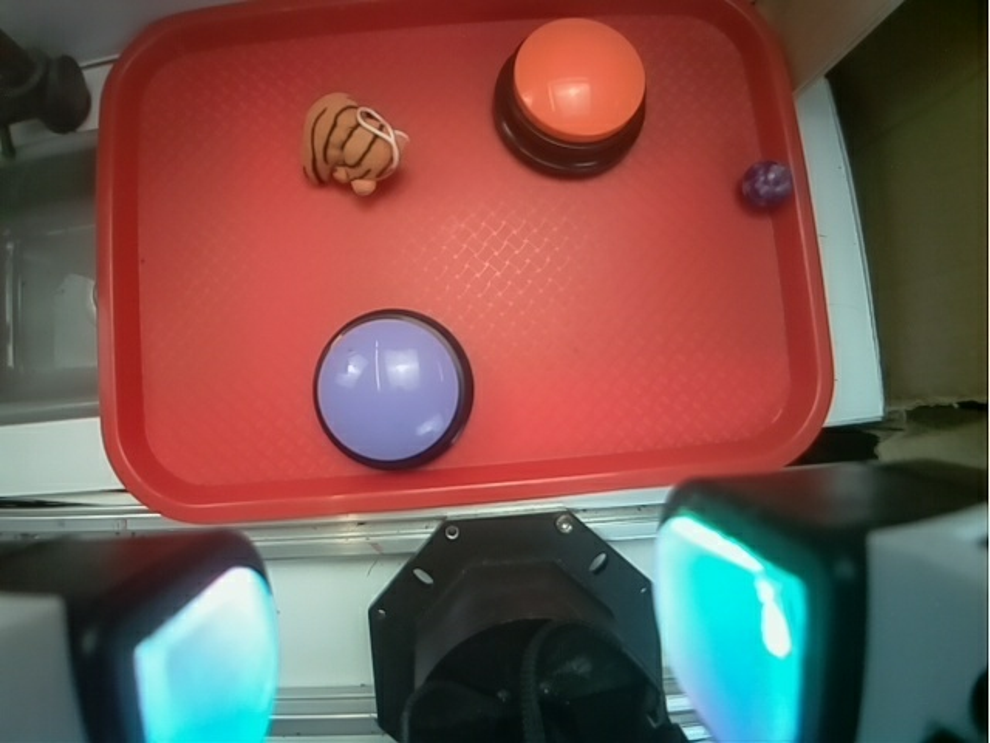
How much is the distance from the tiny purple ball near (766, 184) to the orange button near (573, 81)?
Approximately 12.4 centimetres
How much is the distance from the red tray near (619, 356) to the lavender-blue button near (390, 386)?
Approximately 13.2 centimetres
How far should the jaws open to grab the tiny purple ball?
Approximately 2.8 centimetres
How far does the camera sit from the orange button near (573, 81)?
Approximately 25.9 centimetres
